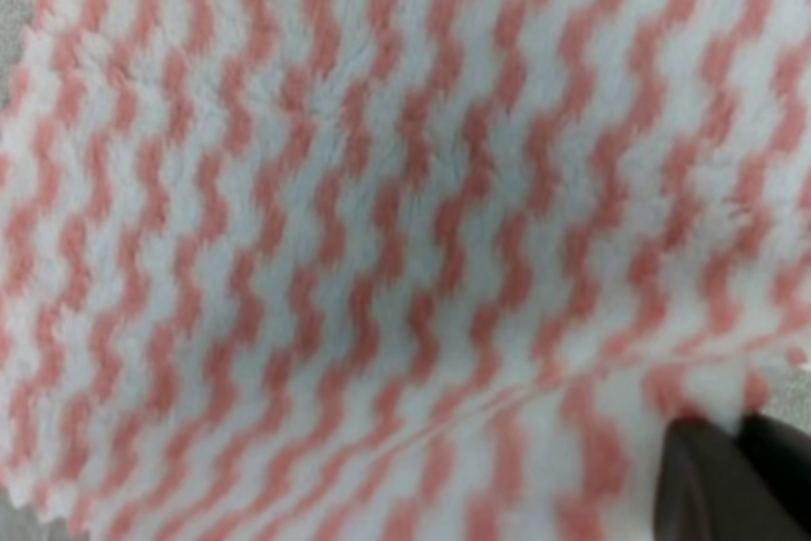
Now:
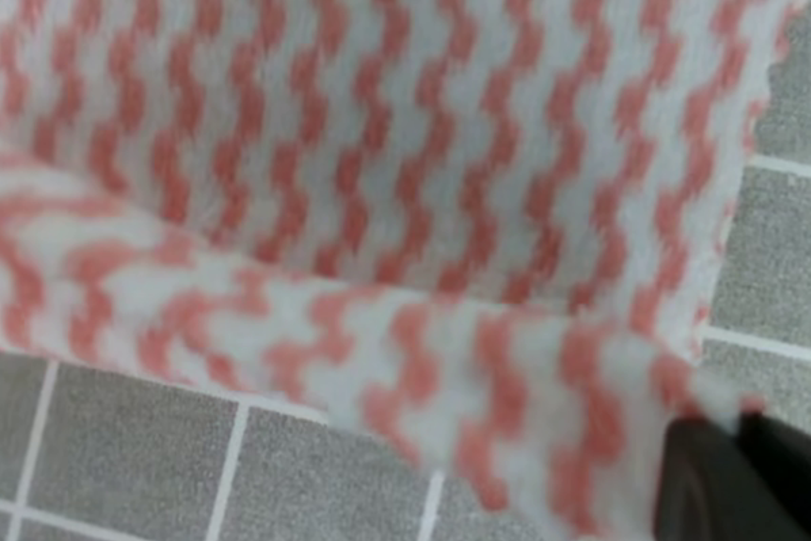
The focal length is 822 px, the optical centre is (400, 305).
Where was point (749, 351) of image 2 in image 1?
out of view
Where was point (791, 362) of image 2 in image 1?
out of view
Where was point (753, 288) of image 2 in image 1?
out of view
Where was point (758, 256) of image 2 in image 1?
out of view
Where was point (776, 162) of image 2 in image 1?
out of view
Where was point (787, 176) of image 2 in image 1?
out of view
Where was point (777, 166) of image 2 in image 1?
out of view
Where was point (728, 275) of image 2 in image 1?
out of view
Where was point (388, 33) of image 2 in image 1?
out of view
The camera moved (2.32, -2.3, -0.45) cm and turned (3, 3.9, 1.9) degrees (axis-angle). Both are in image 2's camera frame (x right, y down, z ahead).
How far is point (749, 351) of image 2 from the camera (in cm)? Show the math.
In image 1: out of view, so can't triangulate
Depth by eye ~ 18.5 cm
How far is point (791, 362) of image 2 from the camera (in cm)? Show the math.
In image 1: out of view, so can't triangulate
Depth by eye ~ 18.4 cm
